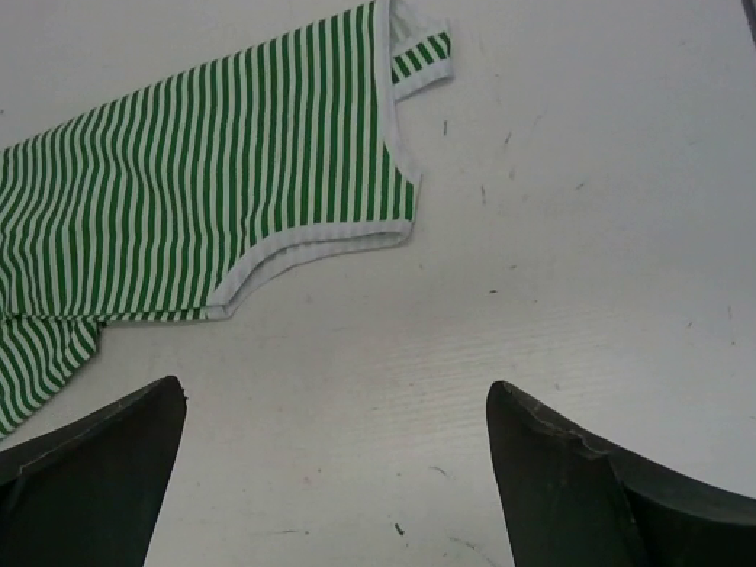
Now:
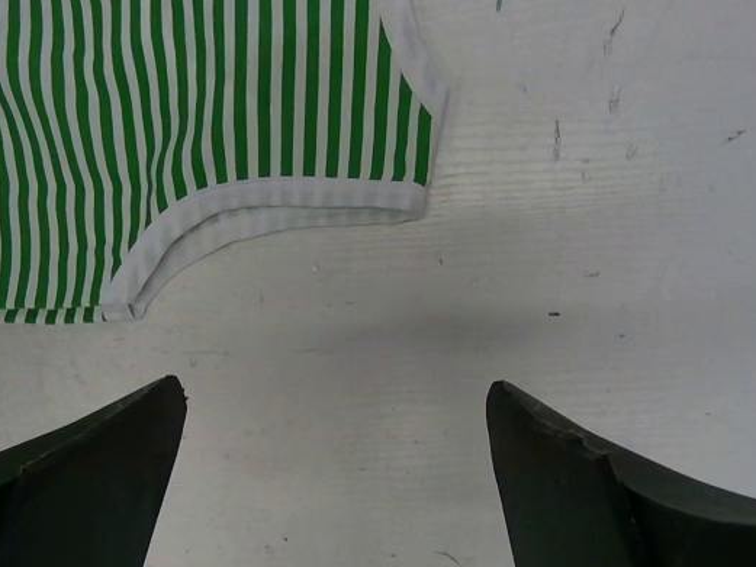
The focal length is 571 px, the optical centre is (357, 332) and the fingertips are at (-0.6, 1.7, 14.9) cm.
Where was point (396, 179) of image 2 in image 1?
[394, 218]
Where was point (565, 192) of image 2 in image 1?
[491, 221]
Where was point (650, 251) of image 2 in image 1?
[544, 250]
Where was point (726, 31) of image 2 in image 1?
[565, 137]
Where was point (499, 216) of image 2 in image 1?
[455, 238]
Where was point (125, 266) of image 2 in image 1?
[225, 281]
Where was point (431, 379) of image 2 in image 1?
[419, 340]
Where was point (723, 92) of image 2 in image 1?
[569, 165]
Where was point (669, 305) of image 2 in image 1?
[560, 280]
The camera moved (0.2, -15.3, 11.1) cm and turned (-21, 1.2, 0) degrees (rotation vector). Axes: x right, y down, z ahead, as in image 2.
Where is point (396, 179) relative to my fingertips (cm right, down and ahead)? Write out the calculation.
Same point in image 1: (394, 218)
Lens distortion: small
Without the rotation = (394, 218) rotated by (21, -1.2, 0) degrees = (387, -29)
Parallax in y = -29 - 179 = -208 px
Pixels from centre = -29 - 332 = -361 px
Depth = (focal length * move down - pixels from centre * move ahead) / parallax = (571 * (-15.3) - (-361) * 11.1) / (-208) = (-8736.3 - (-4007.1)) / (-208) = -4729.2 / (-208) = 22.7 cm
Right of the camera = (x - centre x) * depth / focal length = (396 - 357) * 22.7 / 571 = 1.6 cm
Down from the camera = (y - centre y) * depth / focal length = (179 - 332) * 22.7 / 571 = -6.1 cm
From the fingertips = (right, down, depth) - fingertips = (1.6, -6.1, 22.7) - (-0.6, 1.7, 14.9) = (2.2, -7.8, 7.8) cm
Between the fingers? no
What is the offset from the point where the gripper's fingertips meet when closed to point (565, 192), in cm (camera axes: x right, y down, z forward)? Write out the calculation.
Same point in image 1: (491, 221)
Lens distortion: small
Without the rotation = (491, 221) rotated by (21, -1.2, 0) degrees = (498, -23)
Parallax in y = -23 - 192 = -215 px
Pixels from centre = -23 - 332 = -355 px
Depth = (focal length * move down - pixels from centre * move ahead) / parallax = (571 * (-15.3) - (-355) * 11.1) / (-215) = (-8736.3 - (-3940.5)) / (-215) = -4795.8 / (-215) = 22.3 cm
Right of the camera = (x - centre x) * depth / focal length = (565 - 357) * 22.3 / 571 = 8.1 cm
Down from the camera = (y - centre y) * depth / focal length = (192 - 332) * 22.3 / 571 = -5.5 cm
From the fingertips = (right, down, depth) - fingertips = (8.1, -5.5, 22.3) - (-0.6, 1.7, 14.9) = (8.7, -7.2, 7.4) cm
Between the fingers? no
